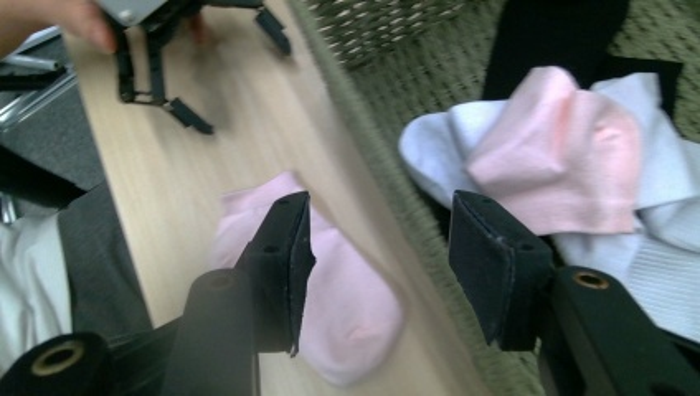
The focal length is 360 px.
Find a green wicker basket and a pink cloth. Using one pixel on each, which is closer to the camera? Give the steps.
Green wicker basket: pixel (402, 50), depth ≈ 28.5 cm
Pink cloth: pixel (552, 162), depth ≈ 19.2 cm
Compare the depths: 19.2 < 28.5
Closer to the camera: pink cloth
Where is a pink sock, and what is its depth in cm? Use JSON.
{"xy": [354, 312], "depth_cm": 25.7}
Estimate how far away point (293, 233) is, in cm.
8.1
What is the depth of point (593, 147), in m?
0.191
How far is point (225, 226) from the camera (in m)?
0.291
